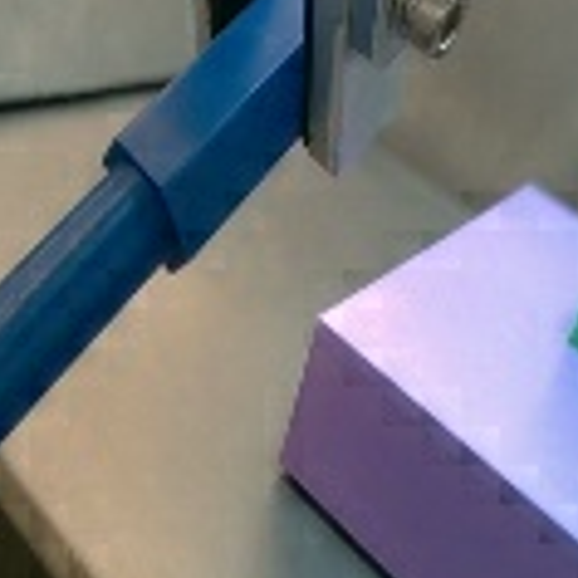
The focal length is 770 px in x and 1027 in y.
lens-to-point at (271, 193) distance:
0.46 m
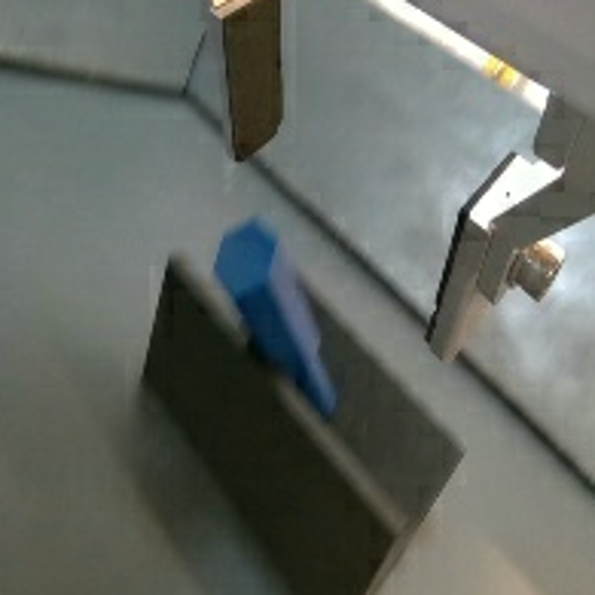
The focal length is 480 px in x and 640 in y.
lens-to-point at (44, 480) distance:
0.16 m
